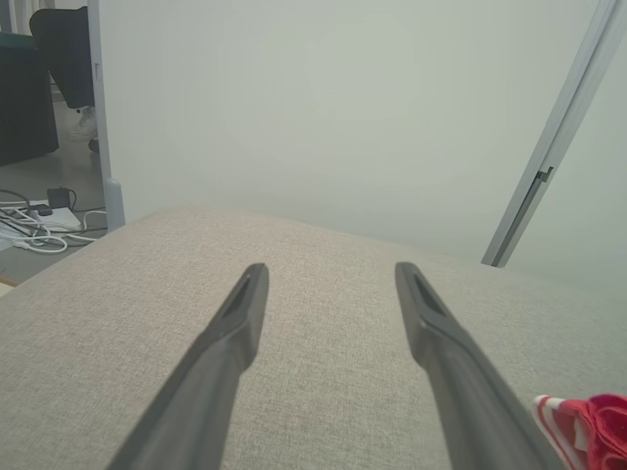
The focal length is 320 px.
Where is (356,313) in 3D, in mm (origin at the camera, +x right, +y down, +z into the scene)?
(41, 74, 297)

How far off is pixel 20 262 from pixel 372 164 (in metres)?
1.010

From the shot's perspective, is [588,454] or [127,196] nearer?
[588,454]

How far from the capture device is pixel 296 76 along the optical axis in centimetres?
65.9

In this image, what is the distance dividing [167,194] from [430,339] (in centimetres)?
85.5

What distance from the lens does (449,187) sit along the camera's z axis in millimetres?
695

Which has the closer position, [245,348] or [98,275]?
[245,348]

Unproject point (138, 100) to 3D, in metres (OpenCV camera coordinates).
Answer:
(-0.386, -0.298, 0.737)

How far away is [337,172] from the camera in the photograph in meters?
0.723

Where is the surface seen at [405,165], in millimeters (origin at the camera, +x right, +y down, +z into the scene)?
(203, -152, 691)

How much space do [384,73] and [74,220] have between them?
1110 millimetres

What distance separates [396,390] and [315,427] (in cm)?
6.7

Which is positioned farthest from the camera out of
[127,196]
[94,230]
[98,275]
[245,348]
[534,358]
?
[94,230]

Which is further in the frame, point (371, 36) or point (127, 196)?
point (127, 196)

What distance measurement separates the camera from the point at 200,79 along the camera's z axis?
27.35 inches

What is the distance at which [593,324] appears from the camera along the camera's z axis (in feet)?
1.108

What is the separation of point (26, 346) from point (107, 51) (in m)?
0.713

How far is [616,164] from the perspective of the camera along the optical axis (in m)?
0.620

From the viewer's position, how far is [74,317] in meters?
0.255

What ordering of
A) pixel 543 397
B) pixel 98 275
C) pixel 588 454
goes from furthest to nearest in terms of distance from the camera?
pixel 98 275, pixel 543 397, pixel 588 454

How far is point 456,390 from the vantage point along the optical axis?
60 millimetres

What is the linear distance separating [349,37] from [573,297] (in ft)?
1.928

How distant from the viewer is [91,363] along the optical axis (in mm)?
218
